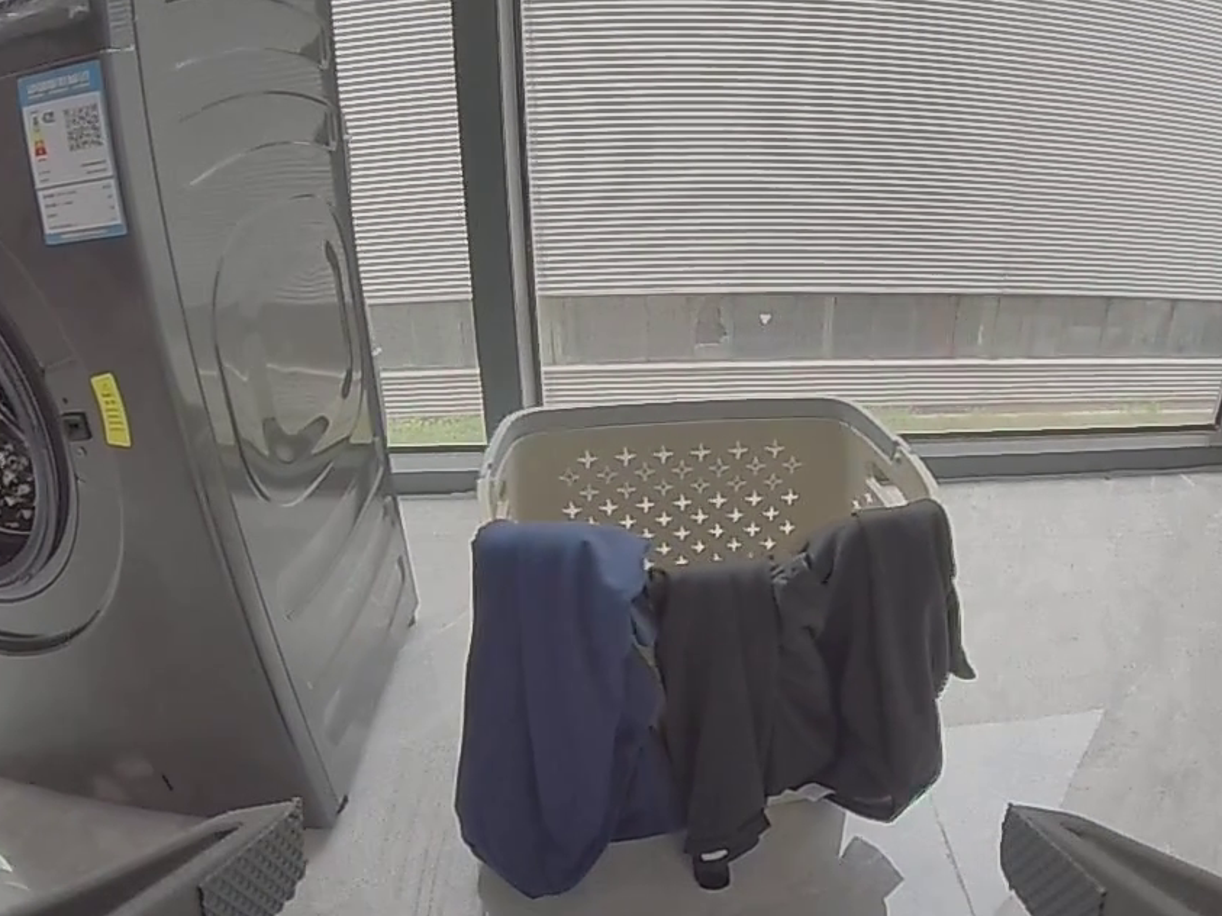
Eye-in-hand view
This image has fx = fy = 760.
Do you know how wide the blue garment seen at [558, 757] is in inches? Use a full sentence.

The true width of the blue garment seen at [558, 757] is 6.0 inches.

what is distance of the blue garment seen at [558, 757] to the camera
In inches, please. Use a full sentence.

The blue garment seen at [558, 757] sits 22.2 inches from the camera.

Quick one: depth of the laundry basket seen at [732, 479] in inches? Use a full sentence.

The distance from the camera to the laundry basket seen at [732, 479] is 31.9 inches.

What is the direct line distance between the laundry basket seen at [732, 479] and the blue garment seen at [558, 757] in inches? Use a full sentence.

The distance from the laundry basket seen at [732, 479] to the blue garment seen at [558, 757] is 14.2 inches.

